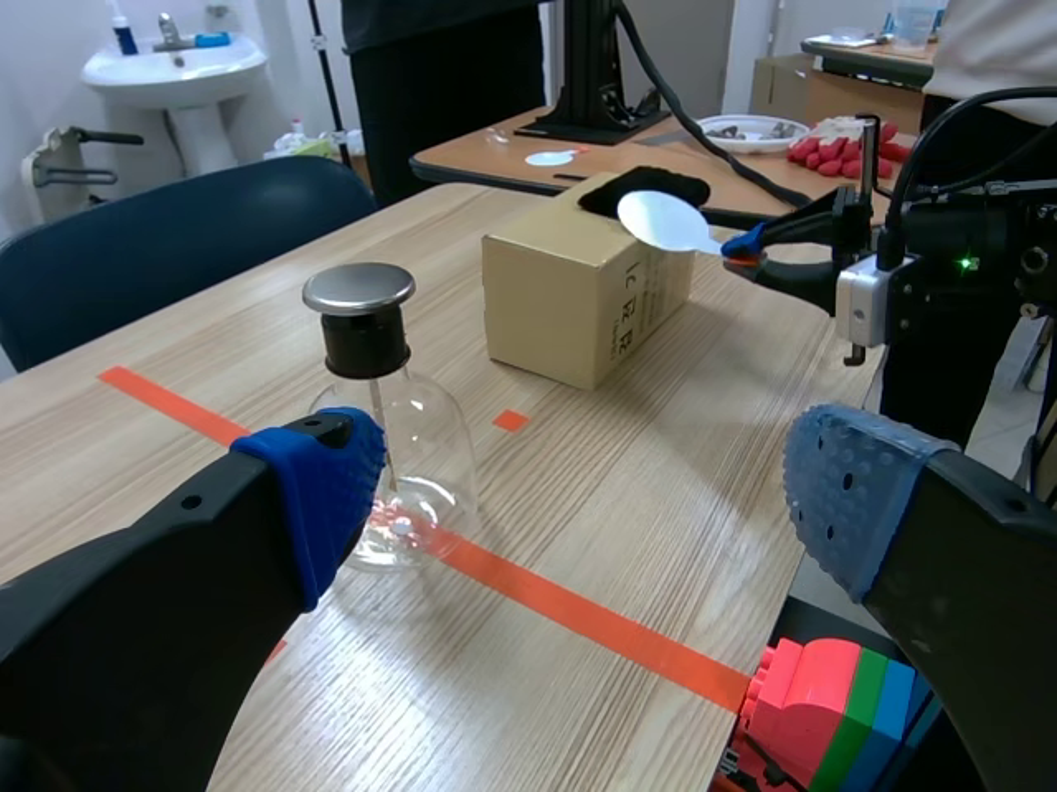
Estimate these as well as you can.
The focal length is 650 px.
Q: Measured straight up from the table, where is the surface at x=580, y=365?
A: 2.1 cm
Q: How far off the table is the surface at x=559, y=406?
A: 0.0 cm
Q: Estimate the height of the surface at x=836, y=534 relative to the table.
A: 20.0 cm
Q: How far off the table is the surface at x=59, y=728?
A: 22.0 cm
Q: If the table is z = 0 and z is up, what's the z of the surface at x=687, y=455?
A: 0.0 cm
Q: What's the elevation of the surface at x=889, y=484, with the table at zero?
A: 21.6 cm
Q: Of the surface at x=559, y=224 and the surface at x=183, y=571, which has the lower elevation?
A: the surface at x=559, y=224
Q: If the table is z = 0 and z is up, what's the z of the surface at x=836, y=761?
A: 2.1 cm
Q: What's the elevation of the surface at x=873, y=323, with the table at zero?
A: 10.3 cm
